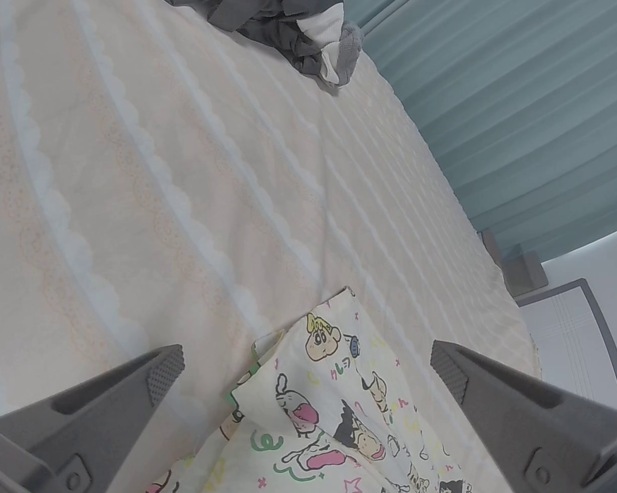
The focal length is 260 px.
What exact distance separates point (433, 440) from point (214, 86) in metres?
0.50

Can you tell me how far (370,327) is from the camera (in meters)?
0.27

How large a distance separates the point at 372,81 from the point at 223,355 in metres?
0.91

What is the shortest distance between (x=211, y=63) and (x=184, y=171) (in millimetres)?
163

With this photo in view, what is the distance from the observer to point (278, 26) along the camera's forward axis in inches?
12.86

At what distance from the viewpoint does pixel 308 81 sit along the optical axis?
0.41 meters

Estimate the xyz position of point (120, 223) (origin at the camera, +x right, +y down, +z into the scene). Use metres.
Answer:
(-0.117, -0.012, 0.141)

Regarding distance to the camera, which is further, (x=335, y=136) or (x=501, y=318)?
(x=501, y=318)

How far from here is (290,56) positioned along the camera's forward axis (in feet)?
1.27

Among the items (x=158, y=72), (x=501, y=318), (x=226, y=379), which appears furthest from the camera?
(x=501, y=318)

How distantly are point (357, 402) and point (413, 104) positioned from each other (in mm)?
1446

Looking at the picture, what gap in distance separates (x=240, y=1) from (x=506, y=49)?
1379 millimetres

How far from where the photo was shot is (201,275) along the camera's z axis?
0.560 ft

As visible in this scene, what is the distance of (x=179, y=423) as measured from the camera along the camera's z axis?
127 mm

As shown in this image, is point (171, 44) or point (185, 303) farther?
point (171, 44)

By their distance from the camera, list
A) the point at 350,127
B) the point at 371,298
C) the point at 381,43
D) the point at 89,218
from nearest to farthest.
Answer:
the point at 89,218 < the point at 371,298 < the point at 350,127 < the point at 381,43

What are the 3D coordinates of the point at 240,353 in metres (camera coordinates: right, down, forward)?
(-0.046, 0.073, 0.171)

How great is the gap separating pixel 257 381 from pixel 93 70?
0.26m

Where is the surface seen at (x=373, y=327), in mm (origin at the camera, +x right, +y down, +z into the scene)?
(67, 85, 267)

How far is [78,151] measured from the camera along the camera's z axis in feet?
0.42

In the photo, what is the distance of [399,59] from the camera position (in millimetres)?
1130

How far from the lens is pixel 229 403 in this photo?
0.15m
